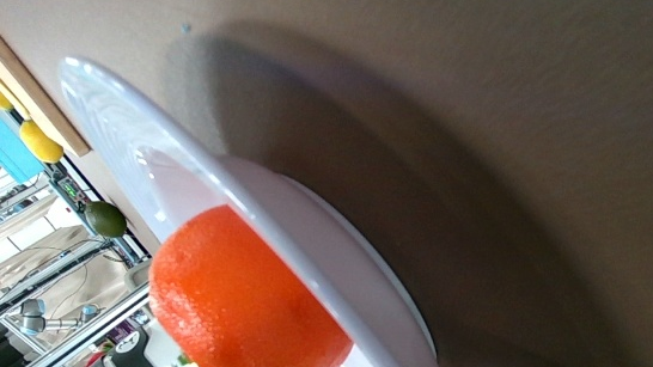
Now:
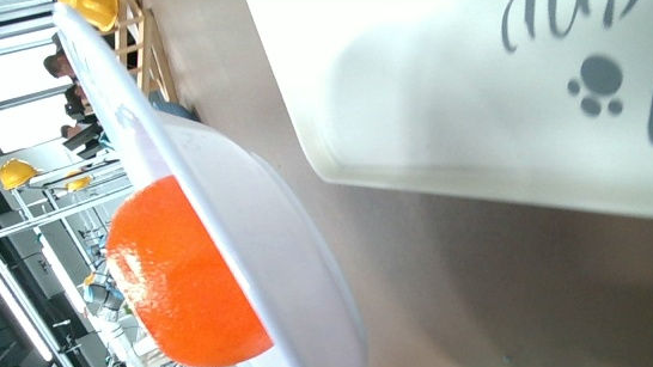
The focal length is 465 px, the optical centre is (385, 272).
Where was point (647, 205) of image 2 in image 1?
out of view
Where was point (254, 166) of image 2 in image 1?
moved
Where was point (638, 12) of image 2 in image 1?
out of view
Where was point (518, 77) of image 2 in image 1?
out of view
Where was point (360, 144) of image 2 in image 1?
out of view
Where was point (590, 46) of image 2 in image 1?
out of view
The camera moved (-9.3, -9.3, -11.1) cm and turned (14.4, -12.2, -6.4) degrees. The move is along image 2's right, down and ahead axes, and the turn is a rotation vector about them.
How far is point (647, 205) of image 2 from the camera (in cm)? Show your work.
Match in image 1: out of view, so can't triangulate
Depth: about 15.0 cm
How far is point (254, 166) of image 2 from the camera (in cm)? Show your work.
Match in image 1: it moved, so can't triangulate
Depth: about 13.6 cm
